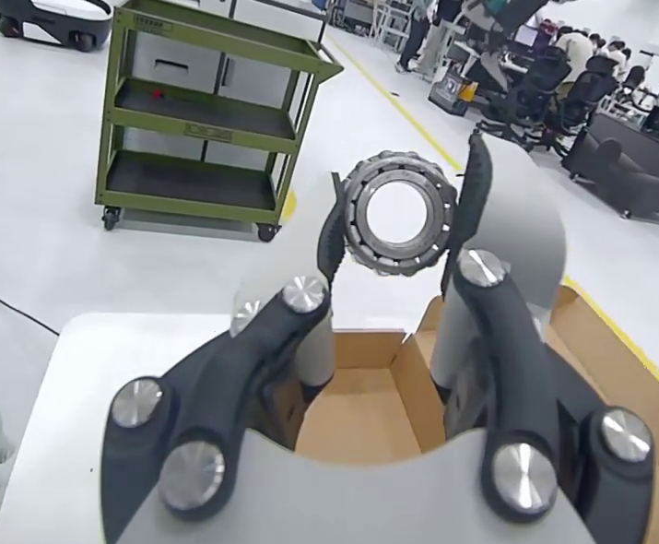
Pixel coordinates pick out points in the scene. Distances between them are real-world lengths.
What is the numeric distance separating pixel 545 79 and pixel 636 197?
58.31 inches

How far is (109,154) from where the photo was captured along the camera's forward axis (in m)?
1.512

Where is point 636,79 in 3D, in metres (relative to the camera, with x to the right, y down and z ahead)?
(2.668, -1.621, 3.311)

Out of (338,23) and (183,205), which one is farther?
(338,23)

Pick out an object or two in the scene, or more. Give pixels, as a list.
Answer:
- bearing [398,216]

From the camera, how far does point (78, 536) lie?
0.437 metres

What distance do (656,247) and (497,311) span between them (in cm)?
372.0

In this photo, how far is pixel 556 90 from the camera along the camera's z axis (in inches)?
150.40

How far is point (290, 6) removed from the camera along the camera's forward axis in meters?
1.539

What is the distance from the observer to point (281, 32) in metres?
1.566

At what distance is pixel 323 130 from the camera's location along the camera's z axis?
291.6cm

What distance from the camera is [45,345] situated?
1.278 metres

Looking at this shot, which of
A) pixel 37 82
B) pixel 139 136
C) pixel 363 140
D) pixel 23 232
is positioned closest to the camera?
pixel 23 232

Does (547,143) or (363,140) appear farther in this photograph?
(547,143)

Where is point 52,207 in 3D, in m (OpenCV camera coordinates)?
(-1.010, -0.235, 1.684)

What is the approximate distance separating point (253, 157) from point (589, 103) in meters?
3.388

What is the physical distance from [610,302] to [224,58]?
218.6 cm

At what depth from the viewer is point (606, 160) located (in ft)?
10.904
